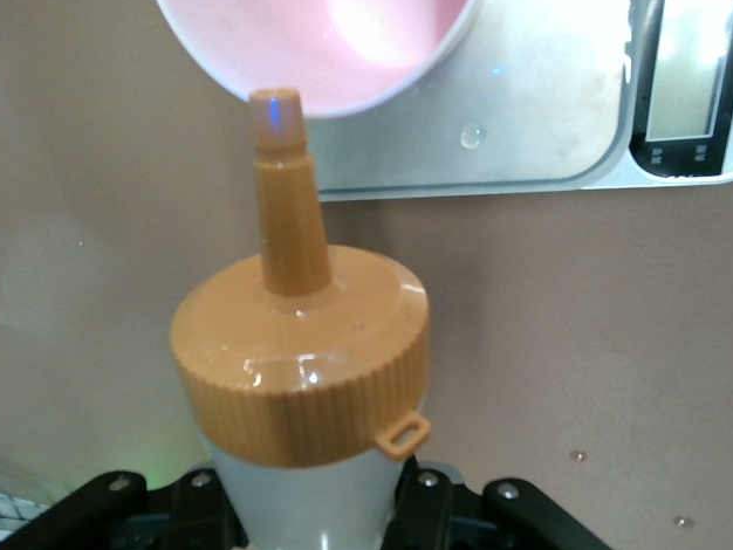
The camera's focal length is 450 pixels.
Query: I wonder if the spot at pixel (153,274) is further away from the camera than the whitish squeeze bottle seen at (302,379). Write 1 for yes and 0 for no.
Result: 1
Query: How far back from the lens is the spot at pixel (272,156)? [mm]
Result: Approximately 72 mm.
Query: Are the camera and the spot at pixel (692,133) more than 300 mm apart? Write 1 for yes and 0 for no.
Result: 0
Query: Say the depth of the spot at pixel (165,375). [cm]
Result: Approximately 33.5 cm.
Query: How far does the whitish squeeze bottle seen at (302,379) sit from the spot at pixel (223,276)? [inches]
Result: Approximately 1.4 in.
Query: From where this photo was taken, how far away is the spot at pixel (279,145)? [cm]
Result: Approximately 7.2 cm.
